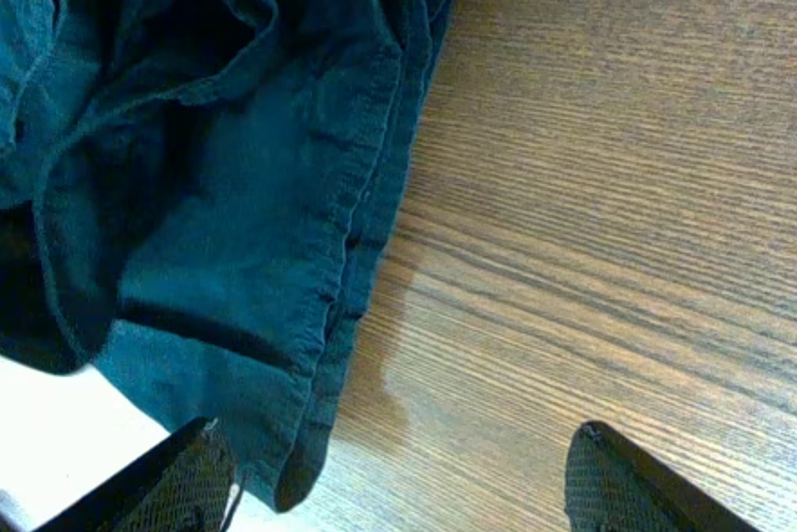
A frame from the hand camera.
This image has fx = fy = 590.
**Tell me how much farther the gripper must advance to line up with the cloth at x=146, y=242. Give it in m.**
The cloth at x=146, y=242 is 0.183 metres ahead.

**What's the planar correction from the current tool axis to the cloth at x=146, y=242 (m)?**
The gripper should go 0.122 metres to the left and 0.050 metres down.

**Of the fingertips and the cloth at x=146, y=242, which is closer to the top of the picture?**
The cloth at x=146, y=242 is closer to the top edge than the fingertips.

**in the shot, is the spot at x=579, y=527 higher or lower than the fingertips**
The spot at x=579, y=527 is lower in the shot.

